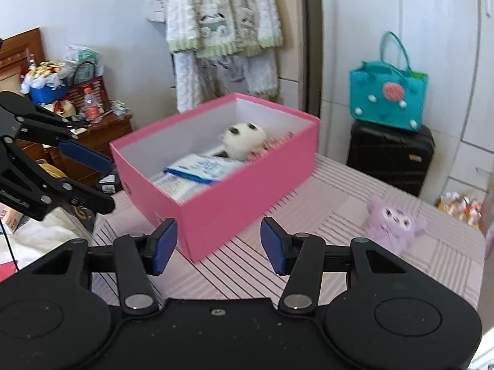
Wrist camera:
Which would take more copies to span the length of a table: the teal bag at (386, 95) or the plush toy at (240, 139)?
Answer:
the plush toy
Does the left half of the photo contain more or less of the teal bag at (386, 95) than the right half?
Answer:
less
